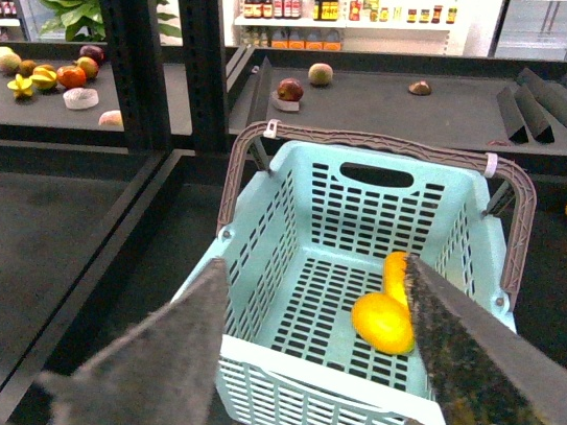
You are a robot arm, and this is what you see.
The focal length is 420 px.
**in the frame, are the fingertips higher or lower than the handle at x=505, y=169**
Lower

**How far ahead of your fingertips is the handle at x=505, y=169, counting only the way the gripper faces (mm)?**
244 mm

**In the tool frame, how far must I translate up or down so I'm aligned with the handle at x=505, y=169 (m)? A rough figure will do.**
Down: 0.10 m

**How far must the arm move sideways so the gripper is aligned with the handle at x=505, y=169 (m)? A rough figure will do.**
Right: 0.20 m

